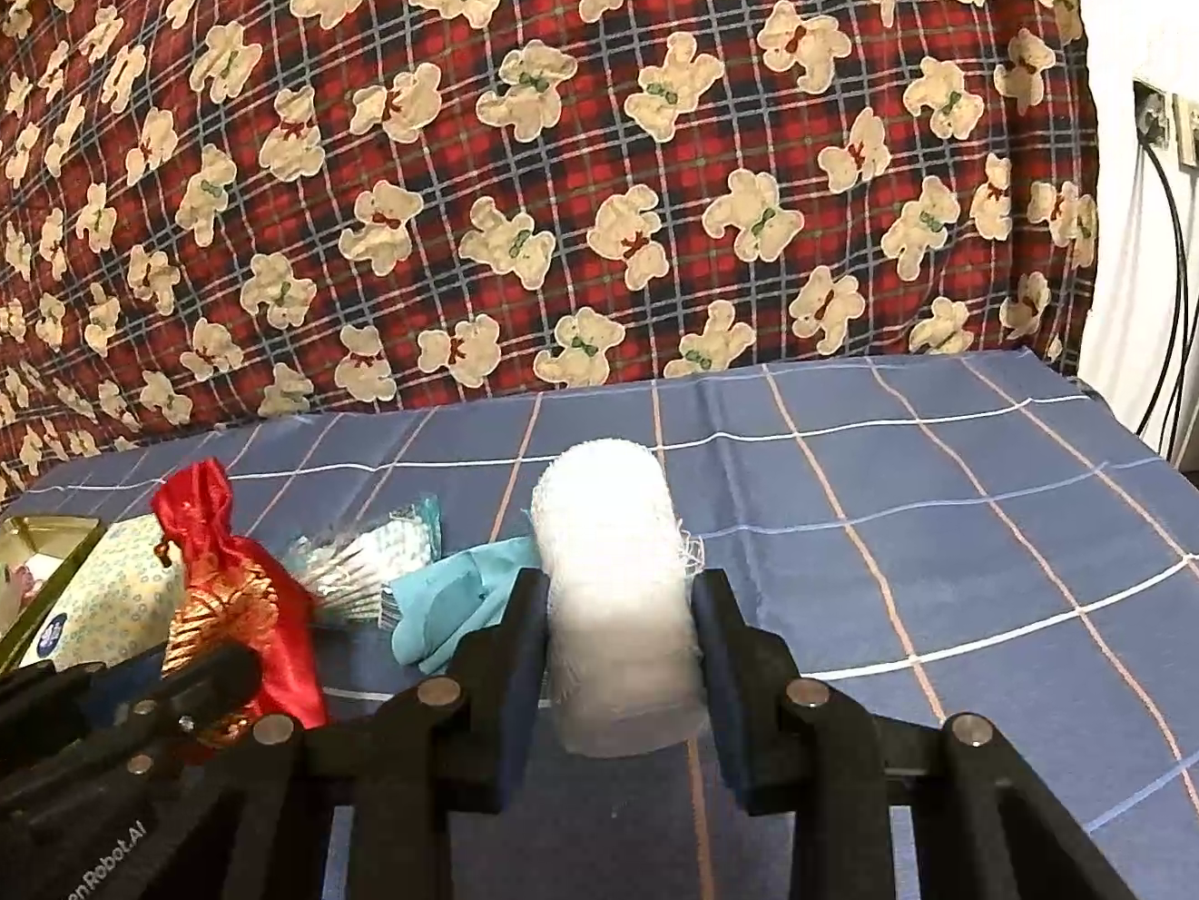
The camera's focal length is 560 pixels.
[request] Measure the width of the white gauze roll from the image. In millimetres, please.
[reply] 29
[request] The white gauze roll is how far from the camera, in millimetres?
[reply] 122
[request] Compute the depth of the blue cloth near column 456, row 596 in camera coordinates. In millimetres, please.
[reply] 204
